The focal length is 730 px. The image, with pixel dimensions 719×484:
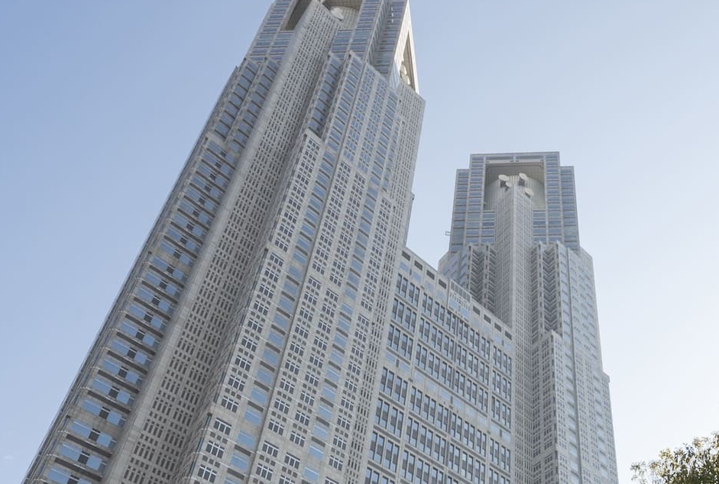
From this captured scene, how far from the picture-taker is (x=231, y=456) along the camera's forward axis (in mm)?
79858

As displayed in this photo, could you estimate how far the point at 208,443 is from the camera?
78.6 meters

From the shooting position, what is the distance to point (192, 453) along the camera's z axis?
78.9 m

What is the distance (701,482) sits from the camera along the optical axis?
32.1 metres

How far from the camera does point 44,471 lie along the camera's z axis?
7845 cm

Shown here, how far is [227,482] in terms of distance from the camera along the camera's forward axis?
256ft

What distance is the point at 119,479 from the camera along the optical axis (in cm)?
7950

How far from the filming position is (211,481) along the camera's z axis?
7667 cm

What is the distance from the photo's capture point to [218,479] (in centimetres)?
7736
